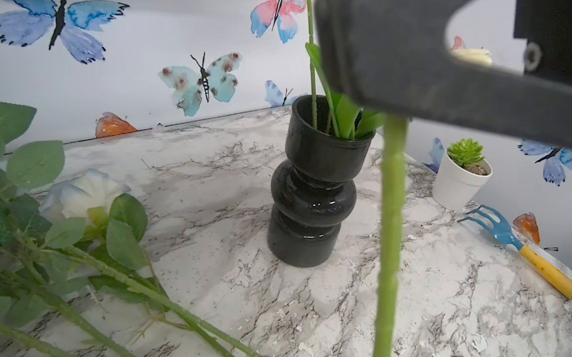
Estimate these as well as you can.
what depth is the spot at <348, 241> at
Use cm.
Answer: I'd estimate 46.2 centimetres.
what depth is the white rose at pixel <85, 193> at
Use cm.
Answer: I'd estimate 38.2 centimetres.
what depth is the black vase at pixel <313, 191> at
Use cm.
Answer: I'd estimate 36.1 centimetres.
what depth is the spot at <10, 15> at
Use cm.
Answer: I'd estimate 44.6 centimetres.
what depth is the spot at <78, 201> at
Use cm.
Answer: I'd estimate 37.8 centimetres.
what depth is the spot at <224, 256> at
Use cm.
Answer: I'd estimate 41.2 centimetres.
